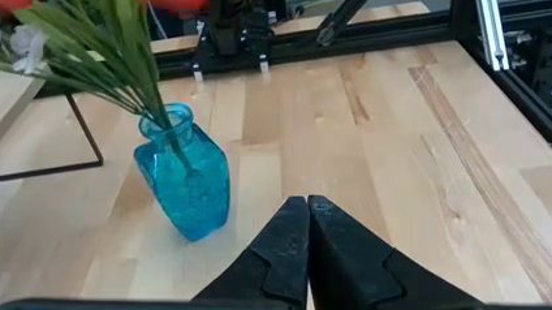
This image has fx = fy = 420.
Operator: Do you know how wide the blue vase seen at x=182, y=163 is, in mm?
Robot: 67 mm
